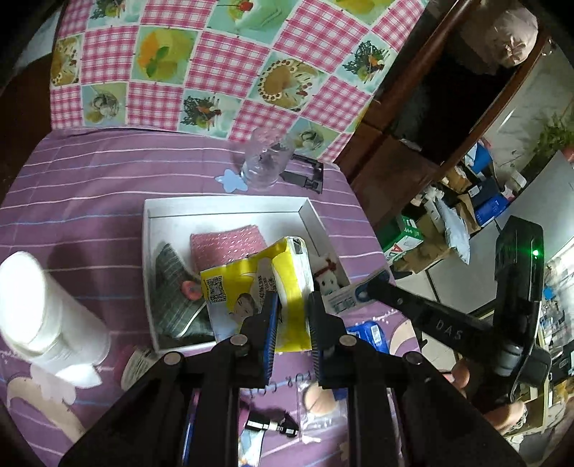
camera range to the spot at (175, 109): 0.343 meters
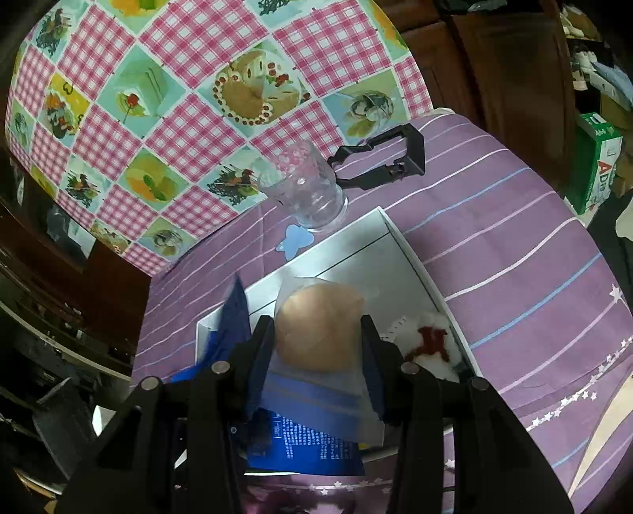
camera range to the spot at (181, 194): 0.387 meters
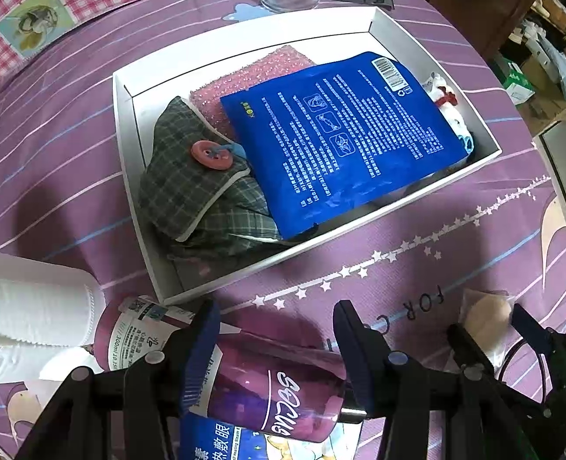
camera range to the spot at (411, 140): 0.142 meters
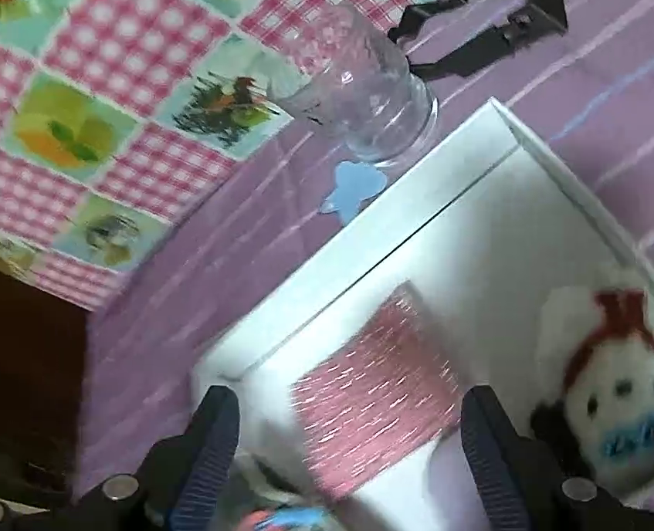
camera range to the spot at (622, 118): 0.204 meters
